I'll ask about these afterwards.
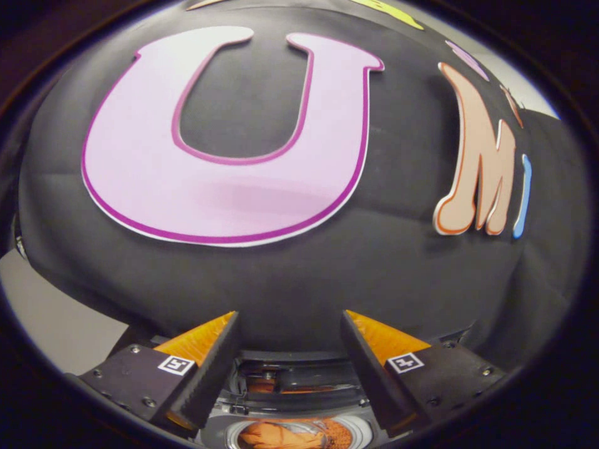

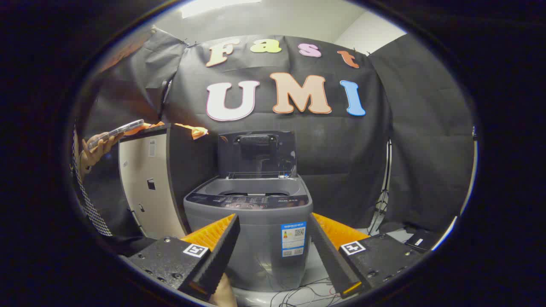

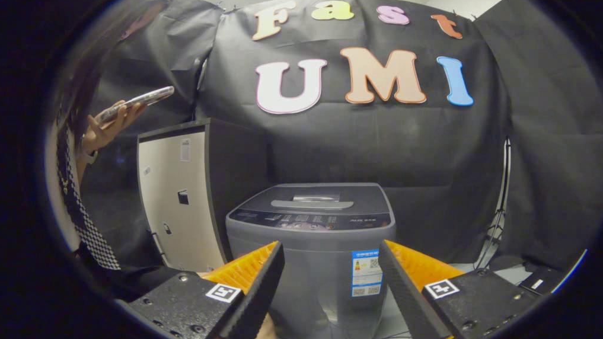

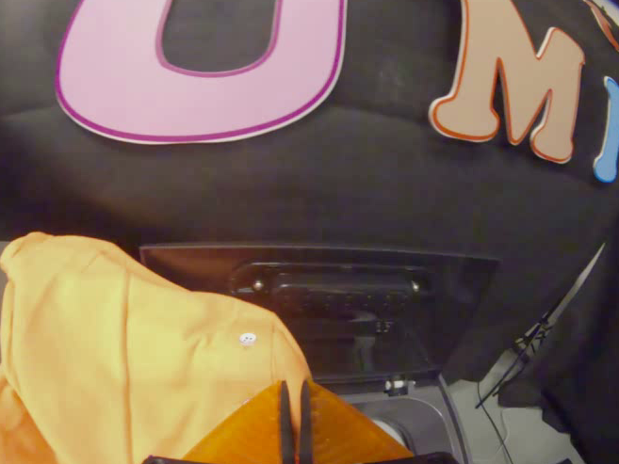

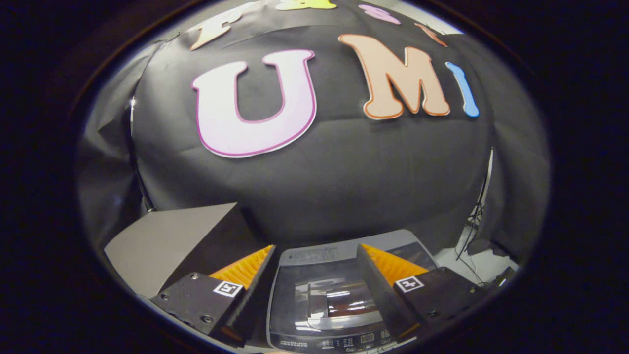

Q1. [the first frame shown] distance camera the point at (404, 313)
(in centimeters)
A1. The camera is 20.8 centimetres from the point at (404, 313).

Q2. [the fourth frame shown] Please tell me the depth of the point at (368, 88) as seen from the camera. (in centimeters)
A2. Around 22.5 centimetres.

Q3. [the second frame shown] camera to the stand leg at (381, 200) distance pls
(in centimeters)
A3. Looks like 69.9 centimetres.

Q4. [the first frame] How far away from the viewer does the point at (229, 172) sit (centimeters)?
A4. About 12.3 centimetres from the camera.

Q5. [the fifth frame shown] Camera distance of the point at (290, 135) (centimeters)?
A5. Looks like 28.2 centimetres.

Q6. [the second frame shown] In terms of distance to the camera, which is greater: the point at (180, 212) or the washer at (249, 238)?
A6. The farther one is the point at (180, 212).

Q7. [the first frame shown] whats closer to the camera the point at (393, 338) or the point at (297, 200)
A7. That's the point at (393, 338).

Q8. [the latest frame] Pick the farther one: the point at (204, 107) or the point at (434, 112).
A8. It would be the point at (434, 112).

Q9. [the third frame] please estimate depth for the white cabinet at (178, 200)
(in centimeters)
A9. Looks like 41.5 centimetres.

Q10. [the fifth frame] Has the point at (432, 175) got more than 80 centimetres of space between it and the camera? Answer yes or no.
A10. No

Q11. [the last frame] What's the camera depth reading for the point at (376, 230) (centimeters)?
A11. Around 36.4 centimetres.

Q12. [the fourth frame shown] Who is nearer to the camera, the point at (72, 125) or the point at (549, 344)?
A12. The point at (72, 125) is nearer the lens.

